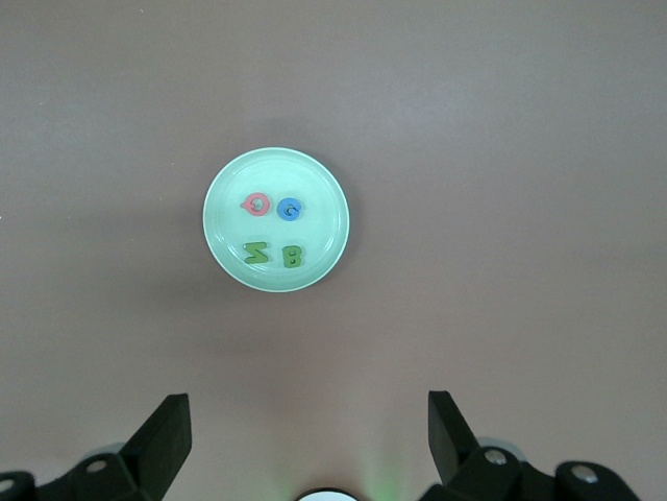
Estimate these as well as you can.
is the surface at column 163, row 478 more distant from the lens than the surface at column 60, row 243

no

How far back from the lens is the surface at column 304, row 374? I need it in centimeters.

63.1 cm

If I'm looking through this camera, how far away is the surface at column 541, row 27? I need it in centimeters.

51.0 cm

